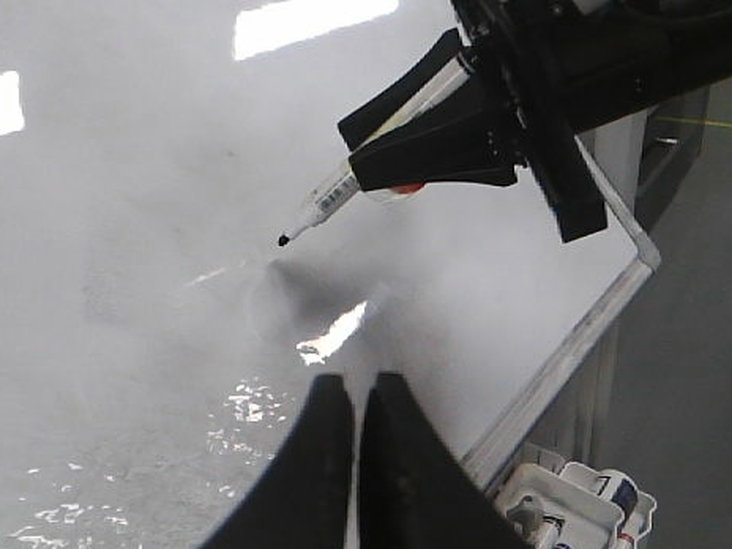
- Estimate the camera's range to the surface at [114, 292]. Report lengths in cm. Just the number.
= 33.7
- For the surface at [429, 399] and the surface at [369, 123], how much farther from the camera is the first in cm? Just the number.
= 7.7
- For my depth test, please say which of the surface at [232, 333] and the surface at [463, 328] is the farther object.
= surface at [463, 328]
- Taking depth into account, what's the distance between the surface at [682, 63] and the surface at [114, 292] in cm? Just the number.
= 25.7
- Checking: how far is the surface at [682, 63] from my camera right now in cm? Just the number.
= 31.7
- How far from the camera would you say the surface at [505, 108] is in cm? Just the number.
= 32.4
